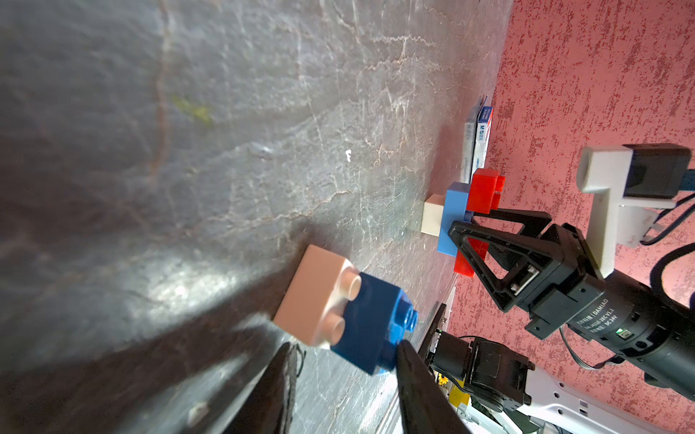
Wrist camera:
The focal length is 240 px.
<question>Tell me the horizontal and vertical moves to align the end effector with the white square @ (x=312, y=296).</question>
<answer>left 1.2 cm; up 2.1 cm</answer>
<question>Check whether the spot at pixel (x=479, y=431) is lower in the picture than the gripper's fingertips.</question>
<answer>yes</answer>
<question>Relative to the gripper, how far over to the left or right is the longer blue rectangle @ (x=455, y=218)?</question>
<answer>right 10.5 cm</answer>
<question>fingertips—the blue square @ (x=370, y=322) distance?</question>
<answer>approx. 1.5 cm</answer>
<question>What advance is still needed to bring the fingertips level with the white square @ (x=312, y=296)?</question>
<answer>approx. 0.7 cm</answer>
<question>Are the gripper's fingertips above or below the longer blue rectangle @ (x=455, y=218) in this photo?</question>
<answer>below</answer>
